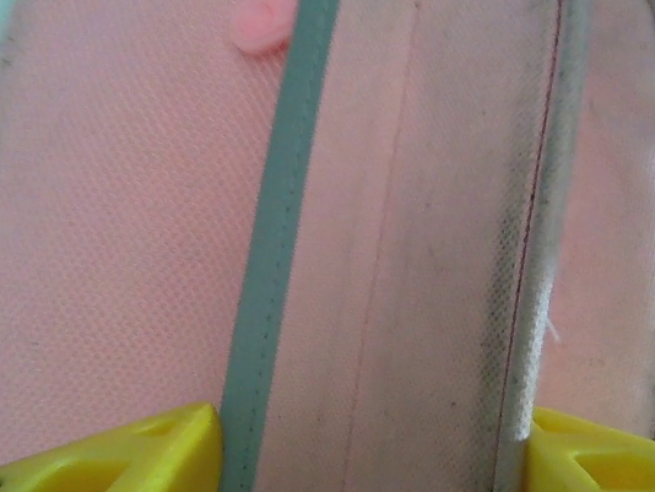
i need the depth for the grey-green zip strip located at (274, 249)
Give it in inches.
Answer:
roughly 4.0 inches
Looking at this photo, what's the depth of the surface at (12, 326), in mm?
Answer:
roughly 129 millimeters
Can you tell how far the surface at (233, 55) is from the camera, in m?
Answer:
roughly 0.128 meters
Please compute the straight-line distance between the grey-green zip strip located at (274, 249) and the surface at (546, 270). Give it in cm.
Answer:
roughly 5.3 centimeters
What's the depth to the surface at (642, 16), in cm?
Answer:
roughly 11.0 centimeters
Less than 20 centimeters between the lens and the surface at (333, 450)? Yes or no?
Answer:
yes
